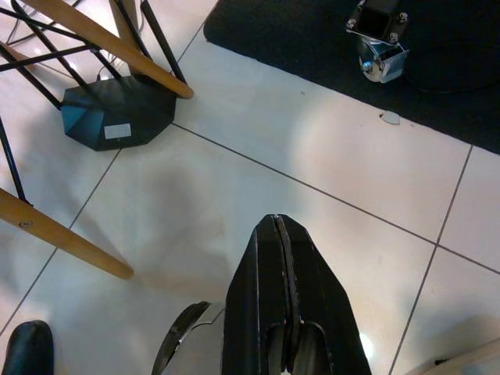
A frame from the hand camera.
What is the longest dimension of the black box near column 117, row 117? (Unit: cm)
The estimated length of the black box near column 117, row 117 is 24.7cm.

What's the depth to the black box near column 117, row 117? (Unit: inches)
The black box near column 117, row 117 lies at roughly 25.7in from the camera.

